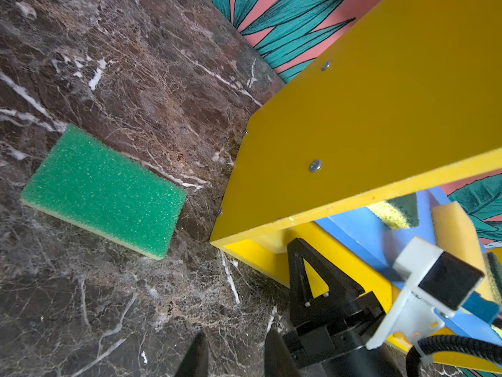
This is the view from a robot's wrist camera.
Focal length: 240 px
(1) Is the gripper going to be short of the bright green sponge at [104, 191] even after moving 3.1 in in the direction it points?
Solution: yes
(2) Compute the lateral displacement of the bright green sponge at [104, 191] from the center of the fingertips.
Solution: 4.2 in left to line up with the bright green sponge at [104, 191].
